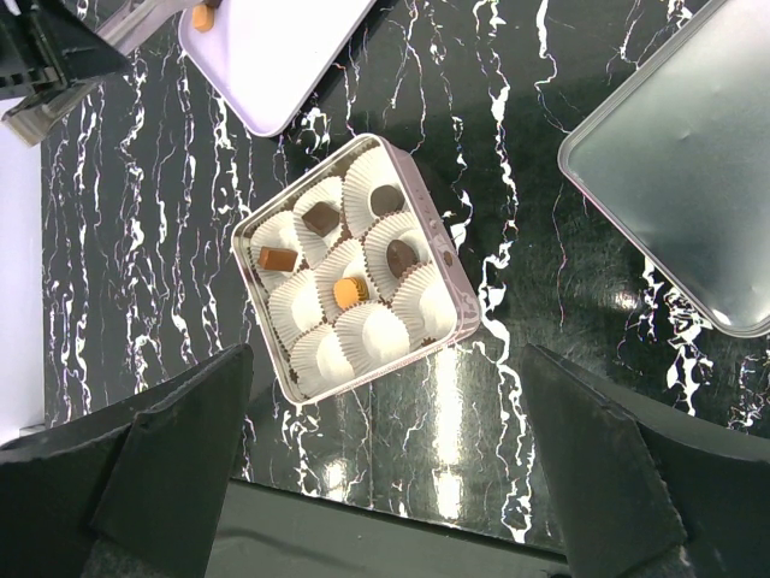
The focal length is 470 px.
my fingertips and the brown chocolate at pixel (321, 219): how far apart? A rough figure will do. around 31 centimetres
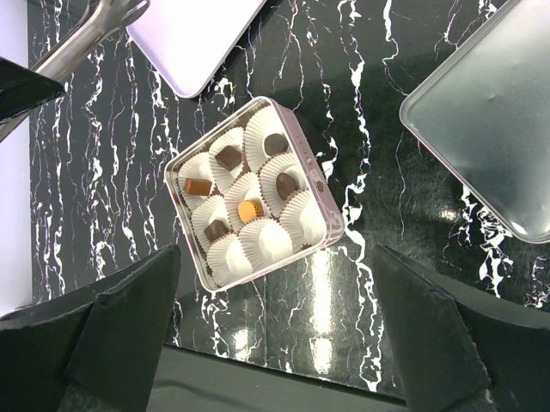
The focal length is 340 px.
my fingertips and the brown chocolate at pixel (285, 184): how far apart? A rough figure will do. around 26 centimetres
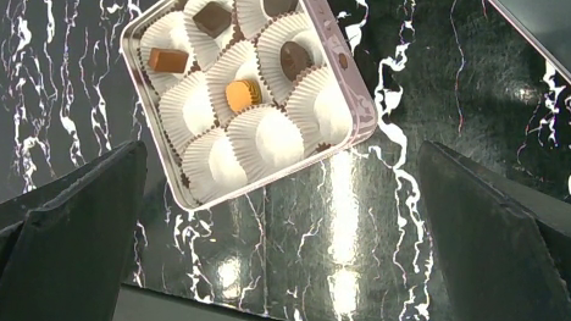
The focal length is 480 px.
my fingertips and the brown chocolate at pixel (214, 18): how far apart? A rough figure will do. around 31 centimetres
